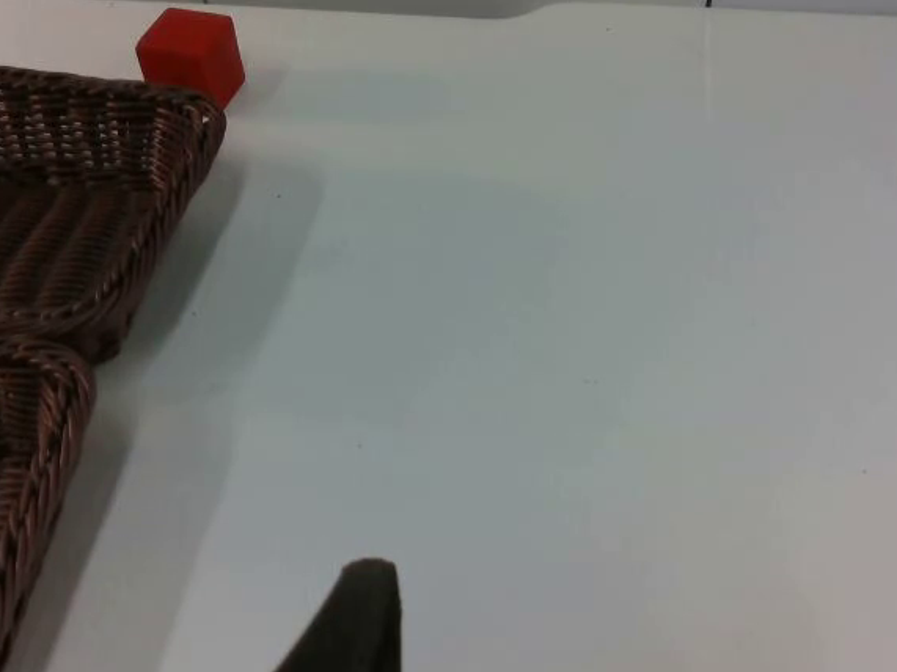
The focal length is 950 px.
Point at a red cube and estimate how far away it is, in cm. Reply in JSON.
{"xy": [189, 49], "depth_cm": 62.2}
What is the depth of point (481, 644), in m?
0.403
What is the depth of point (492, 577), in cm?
42.3
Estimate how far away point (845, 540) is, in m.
0.429
